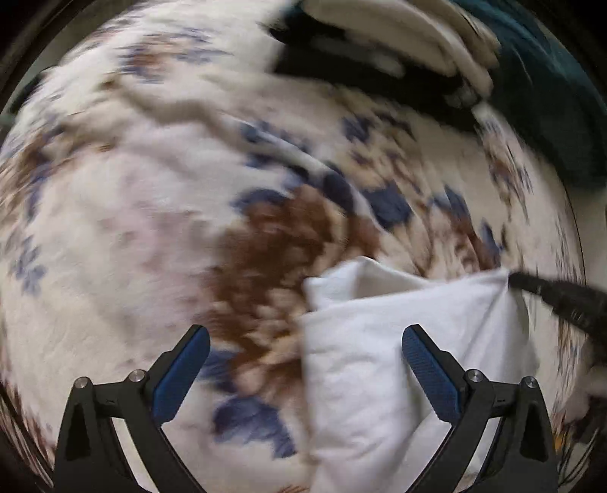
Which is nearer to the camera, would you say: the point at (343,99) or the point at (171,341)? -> point at (171,341)
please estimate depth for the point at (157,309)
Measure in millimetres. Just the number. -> 125
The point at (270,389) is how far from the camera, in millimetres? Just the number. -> 132
